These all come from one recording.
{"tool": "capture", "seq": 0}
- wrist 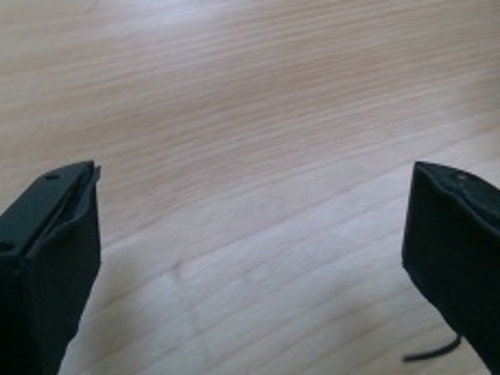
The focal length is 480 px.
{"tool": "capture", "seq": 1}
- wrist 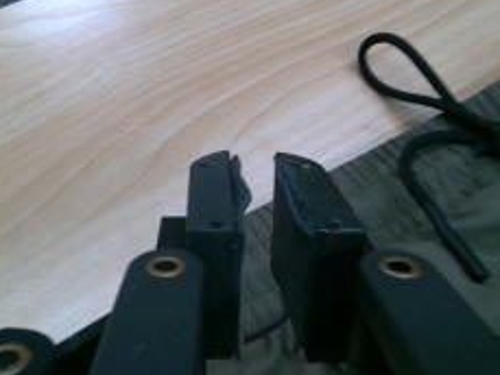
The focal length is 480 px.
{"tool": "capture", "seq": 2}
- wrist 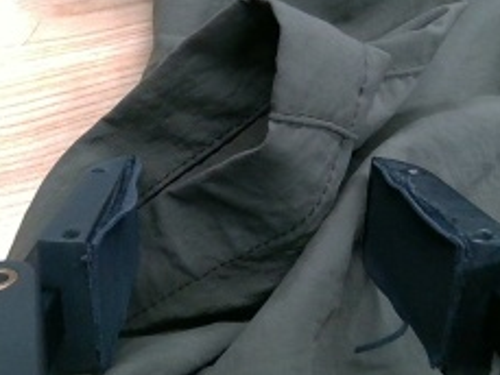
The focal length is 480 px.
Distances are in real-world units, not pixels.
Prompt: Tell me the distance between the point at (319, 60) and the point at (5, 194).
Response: 9.4 cm

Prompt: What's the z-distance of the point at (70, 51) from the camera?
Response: 15.6 cm

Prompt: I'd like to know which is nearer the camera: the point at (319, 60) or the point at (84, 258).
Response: the point at (84, 258)

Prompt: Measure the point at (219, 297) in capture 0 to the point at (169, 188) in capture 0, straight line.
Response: 3.2 cm

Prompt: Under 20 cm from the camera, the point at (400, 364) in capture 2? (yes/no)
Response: yes

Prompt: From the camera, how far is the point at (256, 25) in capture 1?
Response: 27.6 cm

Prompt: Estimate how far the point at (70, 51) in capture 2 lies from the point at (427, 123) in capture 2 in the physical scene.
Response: 11.8 cm

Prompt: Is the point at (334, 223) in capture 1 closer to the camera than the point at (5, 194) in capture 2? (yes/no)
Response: yes

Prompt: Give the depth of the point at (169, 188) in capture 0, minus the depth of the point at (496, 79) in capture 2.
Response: -4.7 cm

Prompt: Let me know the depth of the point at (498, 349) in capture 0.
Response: 7.6 cm

